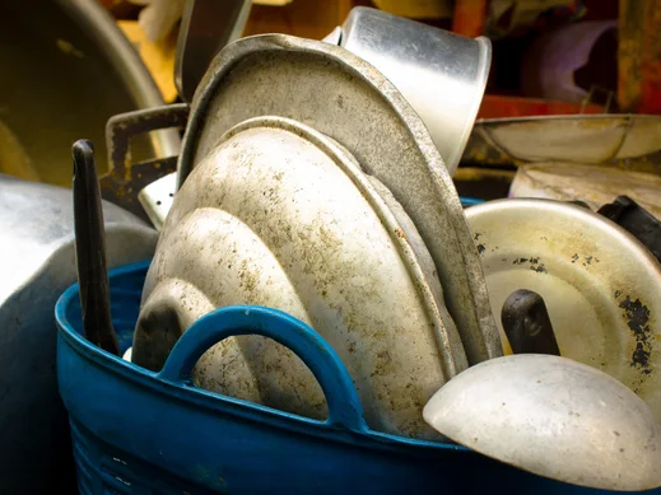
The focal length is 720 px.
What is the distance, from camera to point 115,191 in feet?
3.48

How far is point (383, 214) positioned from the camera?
0.51 meters

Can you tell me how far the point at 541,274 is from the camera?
0.66 meters

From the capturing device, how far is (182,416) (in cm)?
53

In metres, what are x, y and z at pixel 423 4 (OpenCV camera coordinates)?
(0.22, -0.57, 1.69)

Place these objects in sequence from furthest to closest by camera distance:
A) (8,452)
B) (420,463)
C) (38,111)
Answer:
(38,111), (8,452), (420,463)

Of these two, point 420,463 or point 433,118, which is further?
point 433,118

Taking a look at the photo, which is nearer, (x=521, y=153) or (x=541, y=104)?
(x=521, y=153)

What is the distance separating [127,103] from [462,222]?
0.95m

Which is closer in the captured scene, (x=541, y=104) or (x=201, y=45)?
(x=201, y=45)

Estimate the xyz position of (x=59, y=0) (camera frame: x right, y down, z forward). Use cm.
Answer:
(-46, -42, 121)

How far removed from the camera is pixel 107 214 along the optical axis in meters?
0.91

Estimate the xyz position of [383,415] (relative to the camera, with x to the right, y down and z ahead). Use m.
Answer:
(0.04, 0.12, 0.51)

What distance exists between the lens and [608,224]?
64 cm

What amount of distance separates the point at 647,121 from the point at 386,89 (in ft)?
3.11

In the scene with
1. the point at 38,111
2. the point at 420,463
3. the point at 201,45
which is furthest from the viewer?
the point at 38,111

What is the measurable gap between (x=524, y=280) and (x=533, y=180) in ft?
1.27

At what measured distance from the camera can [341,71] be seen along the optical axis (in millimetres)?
588

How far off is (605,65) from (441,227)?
1.52m

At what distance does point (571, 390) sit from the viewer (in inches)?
17.0

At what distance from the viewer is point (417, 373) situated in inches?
19.5

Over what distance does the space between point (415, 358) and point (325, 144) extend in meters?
0.18

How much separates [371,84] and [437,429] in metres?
0.26
